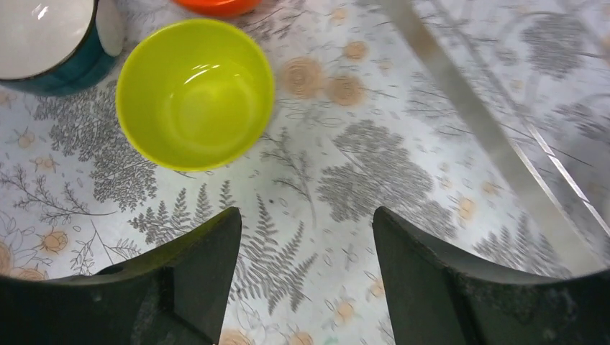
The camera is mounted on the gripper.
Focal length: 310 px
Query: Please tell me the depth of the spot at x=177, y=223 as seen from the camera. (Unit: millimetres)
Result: 258 mm.
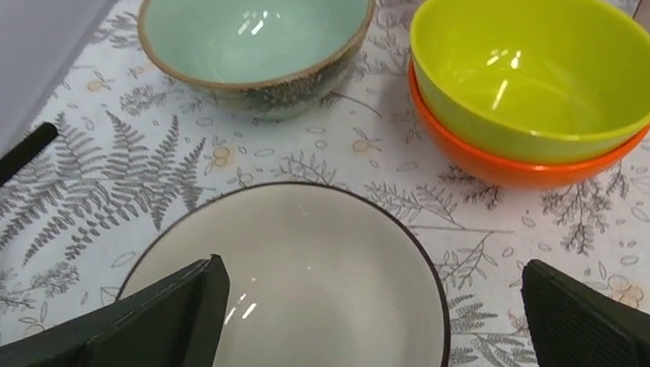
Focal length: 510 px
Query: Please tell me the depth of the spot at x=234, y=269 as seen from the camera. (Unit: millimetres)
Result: 214 mm.
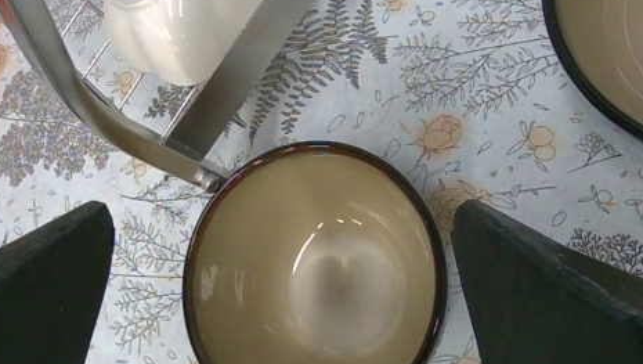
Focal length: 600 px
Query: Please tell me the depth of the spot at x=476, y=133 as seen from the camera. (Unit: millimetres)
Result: 285 mm.
